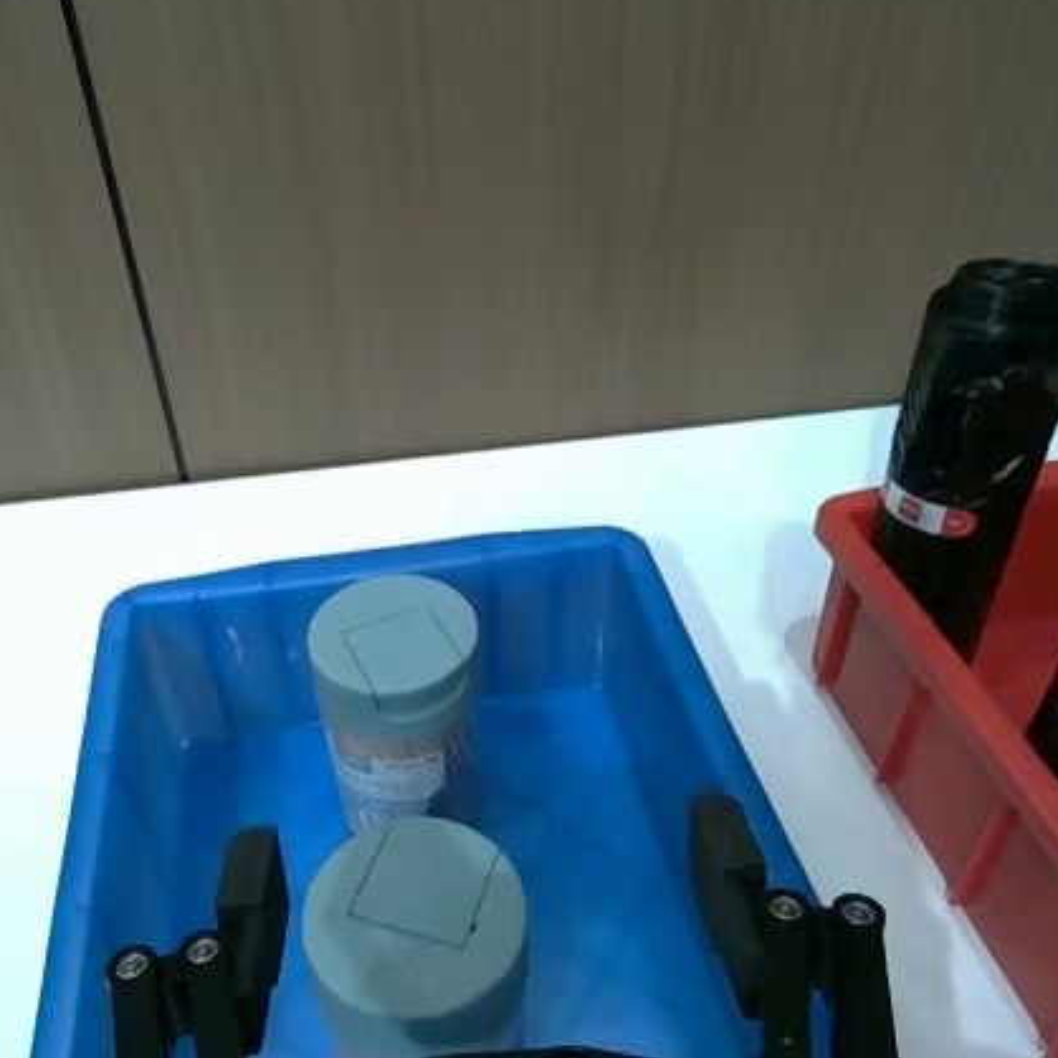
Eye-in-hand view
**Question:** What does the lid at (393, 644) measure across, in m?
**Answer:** 0.047 metres.

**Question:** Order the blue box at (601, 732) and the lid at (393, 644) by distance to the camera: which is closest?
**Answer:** The lid.

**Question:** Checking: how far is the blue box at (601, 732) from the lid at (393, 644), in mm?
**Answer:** 110 millimetres.

